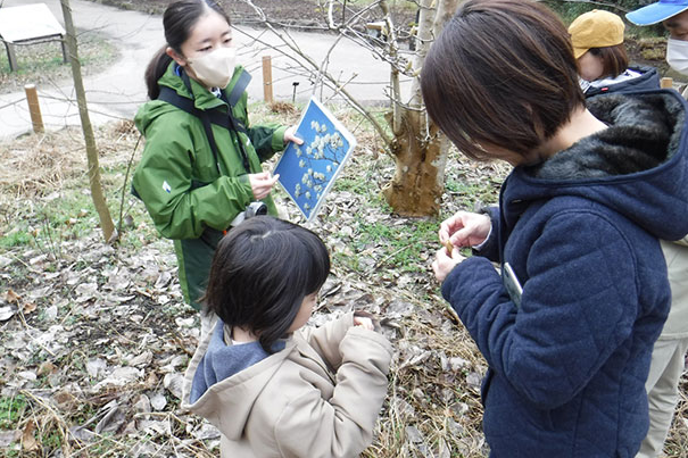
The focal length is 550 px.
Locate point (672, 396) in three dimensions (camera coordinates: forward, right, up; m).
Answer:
(2.32, 1.40, -0.71)

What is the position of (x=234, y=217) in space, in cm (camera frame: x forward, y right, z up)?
(249, -49, 5)

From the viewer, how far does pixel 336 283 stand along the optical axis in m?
4.05

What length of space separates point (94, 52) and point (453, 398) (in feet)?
48.2

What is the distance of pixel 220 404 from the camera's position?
1.64 m

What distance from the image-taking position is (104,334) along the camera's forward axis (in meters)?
3.63

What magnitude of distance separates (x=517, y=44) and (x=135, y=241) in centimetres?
422

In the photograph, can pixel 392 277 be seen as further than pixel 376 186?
No

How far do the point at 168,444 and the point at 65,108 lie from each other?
849 centimetres

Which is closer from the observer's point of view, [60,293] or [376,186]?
[60,293]

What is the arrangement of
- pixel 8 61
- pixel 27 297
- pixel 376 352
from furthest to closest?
pixel 8 61 > pixel 27 297 > pixel 376 352

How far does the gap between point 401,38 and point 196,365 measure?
3657 mm

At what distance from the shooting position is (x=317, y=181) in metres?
2.67

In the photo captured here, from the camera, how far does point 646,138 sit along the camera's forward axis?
121 cm

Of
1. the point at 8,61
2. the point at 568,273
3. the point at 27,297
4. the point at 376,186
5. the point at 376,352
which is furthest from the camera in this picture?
the point at 8,61

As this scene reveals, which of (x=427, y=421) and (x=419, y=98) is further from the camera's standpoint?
(x=419, y=98)

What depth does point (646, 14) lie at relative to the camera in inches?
87.7

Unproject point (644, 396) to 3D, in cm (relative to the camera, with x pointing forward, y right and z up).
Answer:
(144, 79, -44)

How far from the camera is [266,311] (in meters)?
1.63

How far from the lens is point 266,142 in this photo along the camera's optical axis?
2.89 metres

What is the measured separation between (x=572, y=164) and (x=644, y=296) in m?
0.33

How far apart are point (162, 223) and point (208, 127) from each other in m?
0.47

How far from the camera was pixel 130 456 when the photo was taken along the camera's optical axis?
280cm
